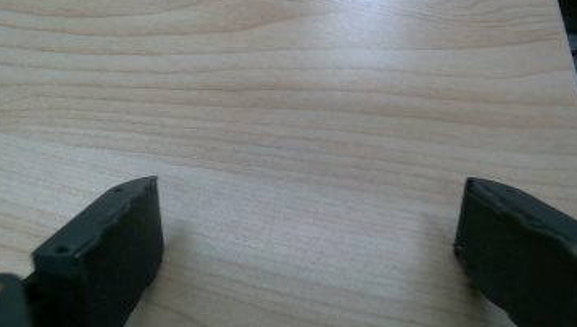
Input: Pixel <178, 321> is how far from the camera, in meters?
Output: Somewhere near 0.090 m.
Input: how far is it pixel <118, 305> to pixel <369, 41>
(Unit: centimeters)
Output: I get 12.6 cm.
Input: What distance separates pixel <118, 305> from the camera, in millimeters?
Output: 66 mm, roughly.
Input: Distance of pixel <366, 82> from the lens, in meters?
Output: About 0.131 m from the camera.
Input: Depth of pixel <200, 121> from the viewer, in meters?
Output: It's 0.121 m away.
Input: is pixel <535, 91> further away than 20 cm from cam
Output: no
